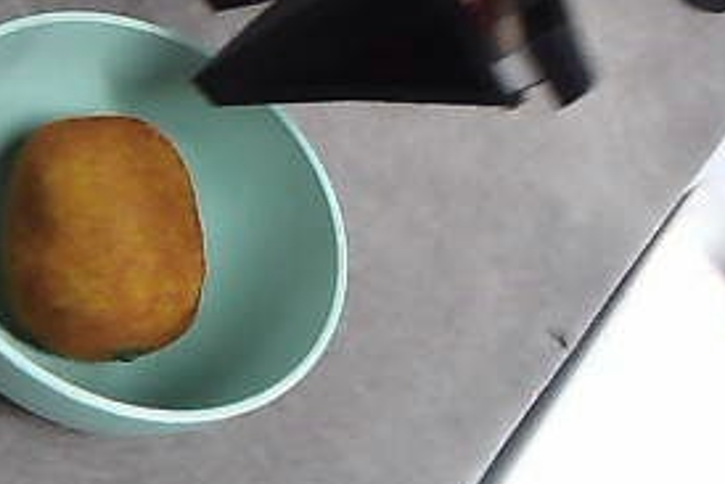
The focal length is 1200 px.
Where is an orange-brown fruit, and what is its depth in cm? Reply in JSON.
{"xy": [101, 207], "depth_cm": 31.7}
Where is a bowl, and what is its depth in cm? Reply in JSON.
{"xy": [38, 70], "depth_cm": 32.9}
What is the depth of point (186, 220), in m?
0.33
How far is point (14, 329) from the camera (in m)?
0.33
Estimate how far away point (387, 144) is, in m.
0.45
